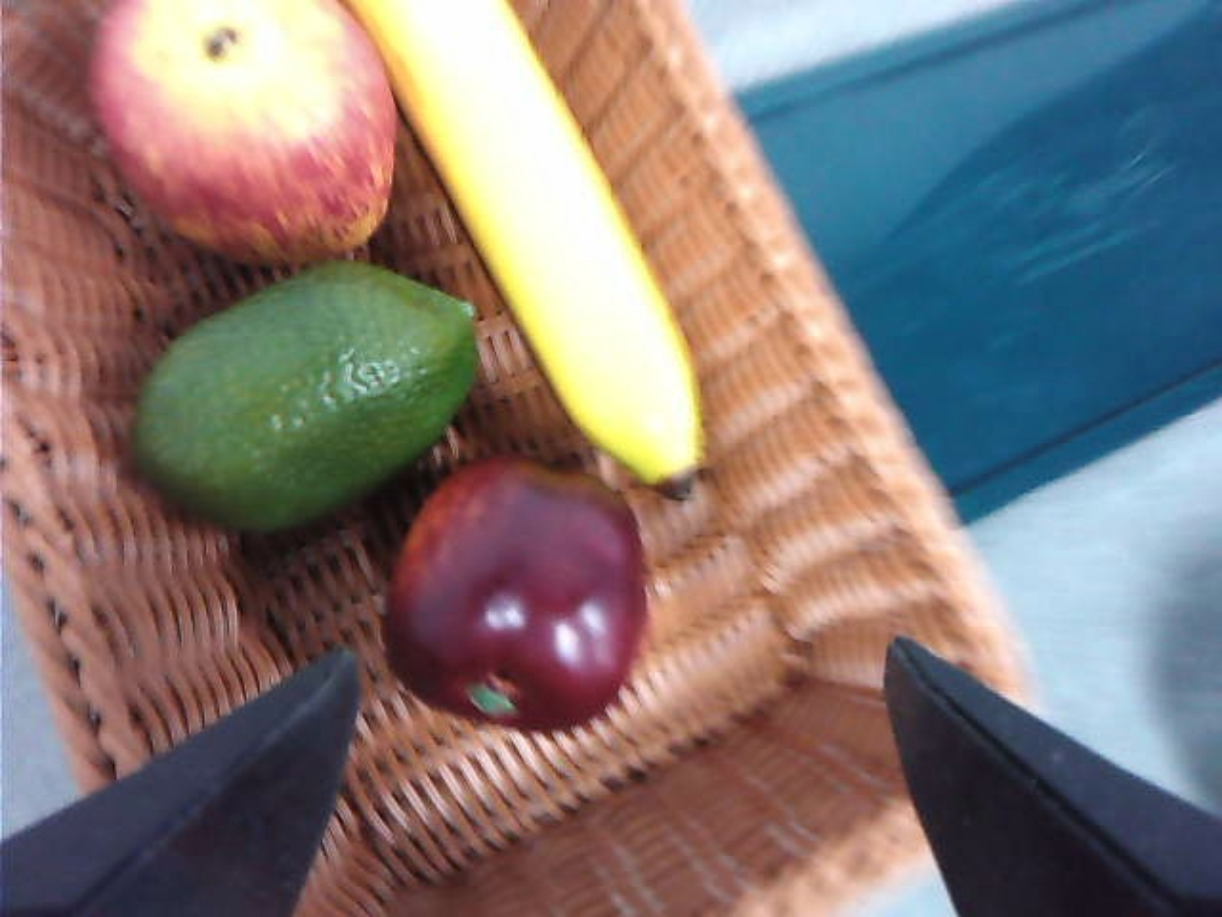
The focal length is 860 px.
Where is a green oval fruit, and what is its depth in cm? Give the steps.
Location: (308, 392)
Edge pixels: (150, 478), (472, 307)
Span in the image = sqrt((472 - 150)^2 + (478 - 307)^2) = 365 px
Physical span ≈ 8.7 cm
Depth = focal length * physical span / span in the image = 860 * 8.7 / 365 = 20.5 cm
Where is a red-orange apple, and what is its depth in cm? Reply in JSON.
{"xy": [239, 115], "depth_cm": 19.6}
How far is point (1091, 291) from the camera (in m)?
0.305
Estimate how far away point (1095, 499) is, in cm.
29.0
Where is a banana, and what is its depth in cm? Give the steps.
Location: (545, 230)
Edge pixels: (483, 261), (612, 192)
Span in the image = sqrt((612 - 483)^2 + (261 - 192)^2) = 146 px
Physical span ≈ 4.0 cm
Depth = focal length * physical span / span in the image = 860 * 4.0 / 146 = 23.6 cm
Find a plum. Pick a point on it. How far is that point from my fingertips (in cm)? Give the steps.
Where the fingertips would meet: at (632, 667), depth ≈ 12.3 cm
Plum: at (518, 595), depth ≈ 19.0 cm
Forward = object depth - fingertip depth = 19.0 - 12.3 = 6.7 cm
Right of the fingertips ≈ -2.4 cm
Down from the fingertips ≈ 0.0 cm
Total distance = sqrt(forward^2 + right^2 + down^2) = sqrt(6.7^2 + (-2.4)^2 + 0.0^2) = 7.1 cm
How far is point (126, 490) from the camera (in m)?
0.206
